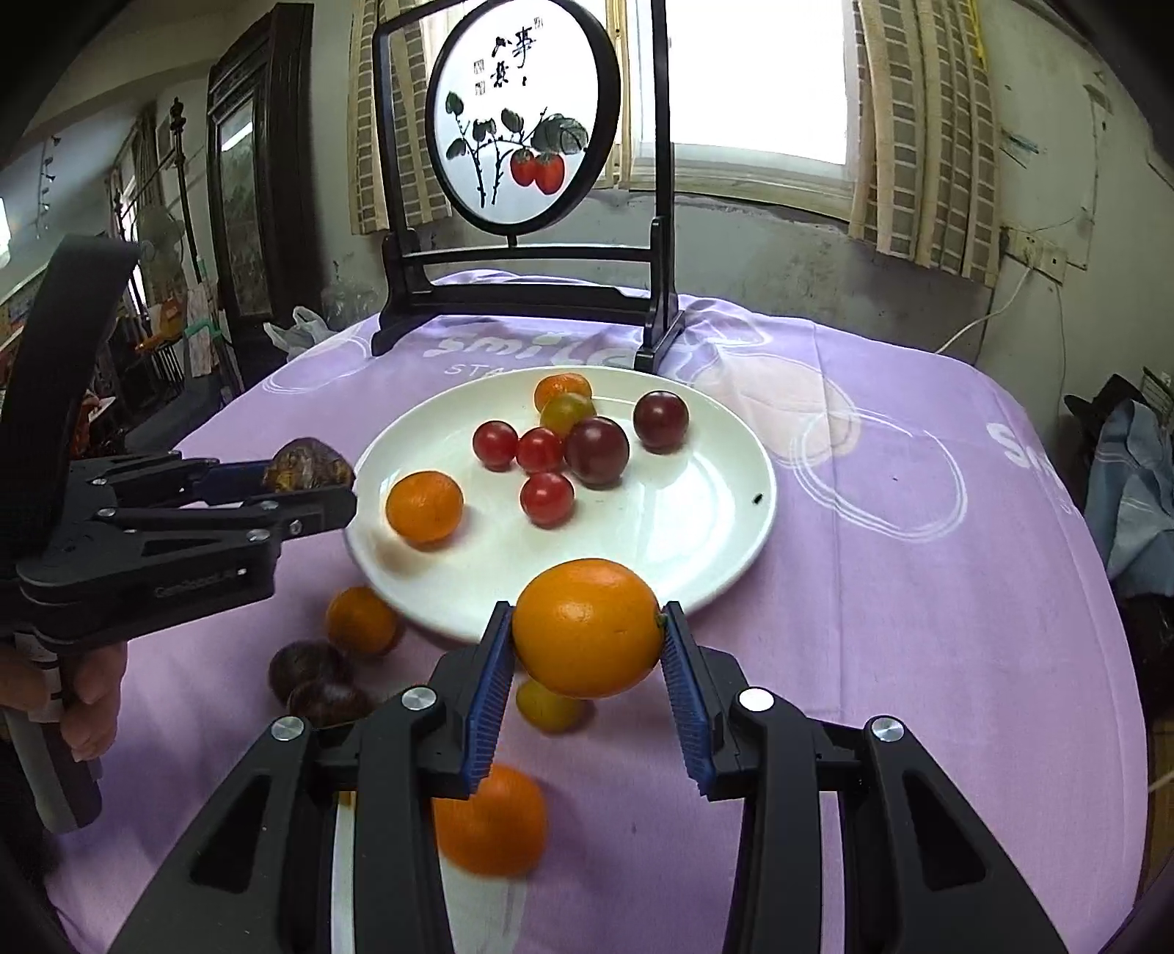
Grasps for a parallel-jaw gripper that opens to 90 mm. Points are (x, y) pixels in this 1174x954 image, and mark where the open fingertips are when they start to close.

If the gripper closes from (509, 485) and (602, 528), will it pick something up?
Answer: Yes

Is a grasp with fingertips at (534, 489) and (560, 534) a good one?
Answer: Yes

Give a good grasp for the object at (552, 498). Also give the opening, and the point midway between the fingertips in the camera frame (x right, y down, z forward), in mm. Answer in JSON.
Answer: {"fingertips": [[490, 523], [611, 499]], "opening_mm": 72, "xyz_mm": [-22, 7, 260]}

